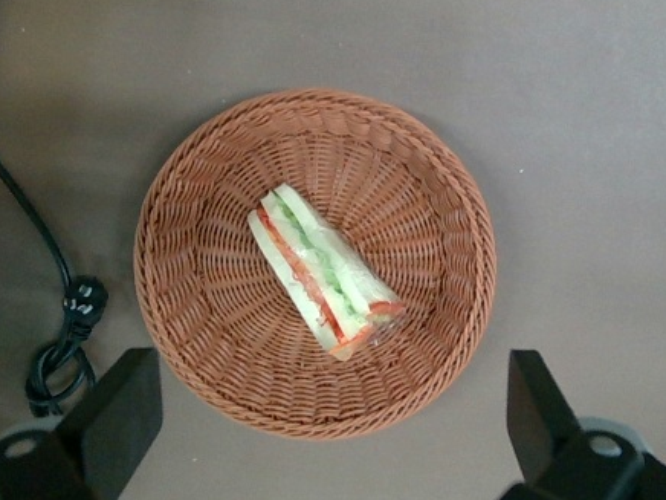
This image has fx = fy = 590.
I need to know whether the round reddish-brown basket at pixel (196,253) is too wide for fingers that open to 0.7 meters. Is it? Reply YES or NO.
Answer: NO
The round reddish-brown basket at pixel (196,253) needs to end up where the sandwich at pixel (323,272) is; how far left/right, up/down and forward/back should it go by the camera's axes? Use m. Use signs: + is right and up and forward.
Answer: [0.120, -0.002, -0.087]
